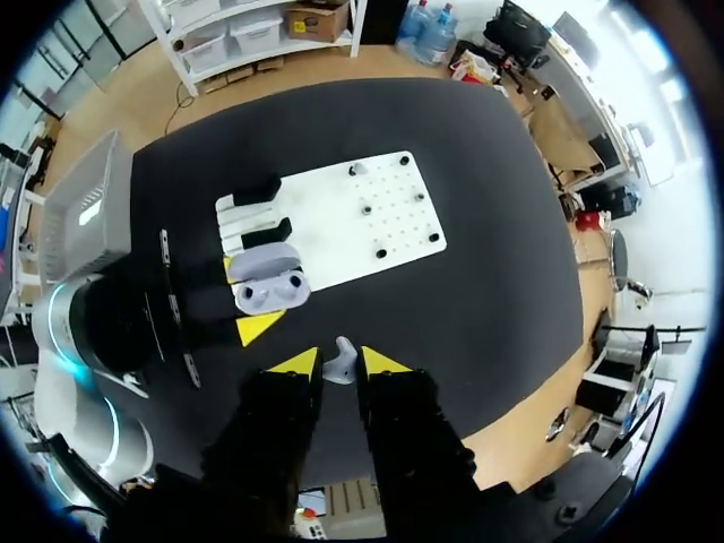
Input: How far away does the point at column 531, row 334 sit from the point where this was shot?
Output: ~33.0 centimeters
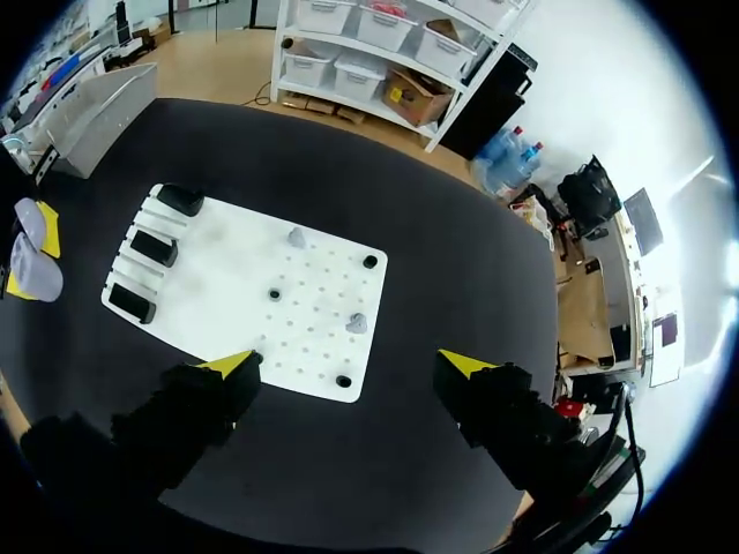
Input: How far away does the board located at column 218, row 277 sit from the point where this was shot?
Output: ~20.6 centimeters
